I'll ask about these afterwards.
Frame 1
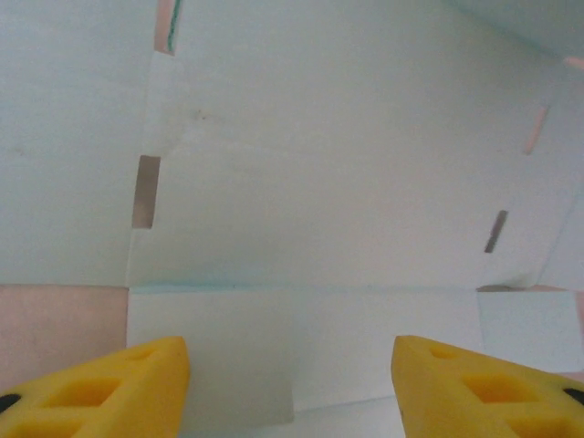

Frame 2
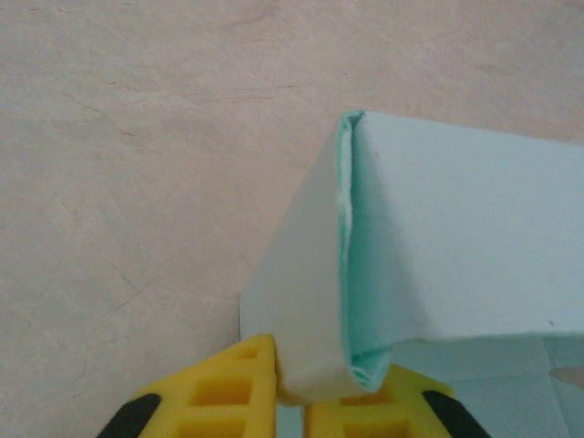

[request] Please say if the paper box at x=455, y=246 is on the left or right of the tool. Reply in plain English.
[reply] Going by the photo, right.
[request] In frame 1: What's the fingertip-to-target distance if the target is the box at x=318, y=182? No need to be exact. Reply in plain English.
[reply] 5cm.
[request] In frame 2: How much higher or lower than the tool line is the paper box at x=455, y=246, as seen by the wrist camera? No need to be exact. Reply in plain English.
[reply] A correction of 4cm up.
